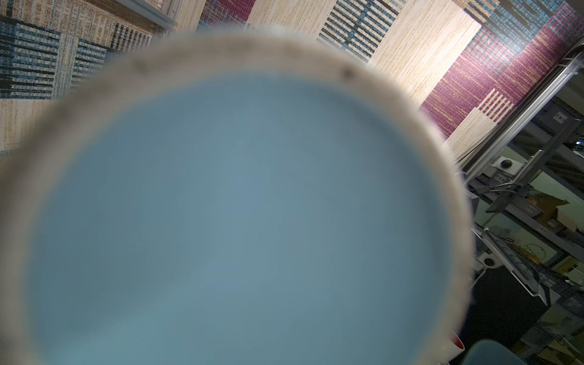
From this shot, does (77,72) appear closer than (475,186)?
Yes

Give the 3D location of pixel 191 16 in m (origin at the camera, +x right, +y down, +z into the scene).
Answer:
(-0.265, -0.447, 0.611)

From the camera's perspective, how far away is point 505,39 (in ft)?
1.782

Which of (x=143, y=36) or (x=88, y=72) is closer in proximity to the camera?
(x=88, y=72)

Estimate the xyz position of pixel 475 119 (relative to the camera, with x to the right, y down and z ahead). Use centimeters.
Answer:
(58.5, -15.6, 61.0)

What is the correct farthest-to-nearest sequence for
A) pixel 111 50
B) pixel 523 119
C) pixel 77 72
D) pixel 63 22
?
pixel 523 119 > pixel 111 50 > pixel 77 72 > pixel 63 22

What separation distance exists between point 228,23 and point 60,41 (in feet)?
1.278

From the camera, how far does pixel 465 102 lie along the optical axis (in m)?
0.598

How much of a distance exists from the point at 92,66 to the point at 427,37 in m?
0.882

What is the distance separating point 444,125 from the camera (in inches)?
24.49

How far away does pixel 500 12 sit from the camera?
20.72 inches

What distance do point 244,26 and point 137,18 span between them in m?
0.284

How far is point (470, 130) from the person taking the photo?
620 mm

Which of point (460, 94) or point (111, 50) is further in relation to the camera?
point (460, 94)

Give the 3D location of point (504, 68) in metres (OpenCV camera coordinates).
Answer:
(0.620, -0.276, 0.564)

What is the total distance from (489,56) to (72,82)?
1081 mm

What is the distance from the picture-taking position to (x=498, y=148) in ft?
1.975

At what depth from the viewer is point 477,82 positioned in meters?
0.580

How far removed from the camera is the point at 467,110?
1.982 ft

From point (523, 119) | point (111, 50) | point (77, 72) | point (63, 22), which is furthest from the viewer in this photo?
point (523, 119)

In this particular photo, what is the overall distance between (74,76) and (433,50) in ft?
3.052

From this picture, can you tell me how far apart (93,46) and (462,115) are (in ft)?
3.317

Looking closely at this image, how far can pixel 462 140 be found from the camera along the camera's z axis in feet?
2.070
